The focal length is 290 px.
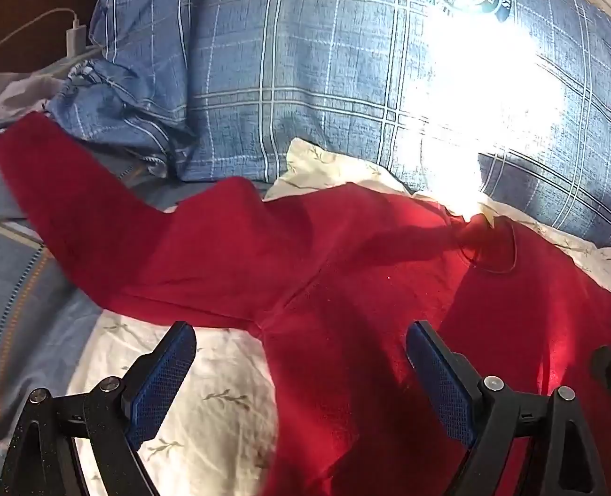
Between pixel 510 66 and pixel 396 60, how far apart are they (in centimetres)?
18.2

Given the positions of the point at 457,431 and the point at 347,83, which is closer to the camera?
the point at 457,431

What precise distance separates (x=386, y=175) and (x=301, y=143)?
0.123 m

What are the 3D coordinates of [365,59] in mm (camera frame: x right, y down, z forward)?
(82, -250, 324)

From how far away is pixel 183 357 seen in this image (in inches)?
3.77

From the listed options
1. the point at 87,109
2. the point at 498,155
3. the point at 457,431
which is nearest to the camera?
the point at 457,431

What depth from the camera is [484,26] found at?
266 millimetres

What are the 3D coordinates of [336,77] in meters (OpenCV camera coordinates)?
(0.043, -0.227, 0.341)

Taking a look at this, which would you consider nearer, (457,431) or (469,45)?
(457,431)

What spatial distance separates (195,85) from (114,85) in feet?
0.423

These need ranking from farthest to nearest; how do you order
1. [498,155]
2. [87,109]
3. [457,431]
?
[498,155] → [87,109] → [457,431]

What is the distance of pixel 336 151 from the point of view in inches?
15.31

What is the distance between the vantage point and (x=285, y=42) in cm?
32.7

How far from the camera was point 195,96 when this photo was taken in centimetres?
37.3

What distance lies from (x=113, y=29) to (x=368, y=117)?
47.0 centimetres

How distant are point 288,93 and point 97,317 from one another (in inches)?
13.76

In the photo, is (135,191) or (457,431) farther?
(135,191)

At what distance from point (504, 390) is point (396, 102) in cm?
37.2

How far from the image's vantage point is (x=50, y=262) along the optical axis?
8.74 inches

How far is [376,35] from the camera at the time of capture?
12.06 inches

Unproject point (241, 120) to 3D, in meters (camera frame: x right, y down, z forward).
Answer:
(-0.091, -0.183, 0.385)

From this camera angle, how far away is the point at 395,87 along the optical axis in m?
0.334

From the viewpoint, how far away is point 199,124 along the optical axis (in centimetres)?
39.8
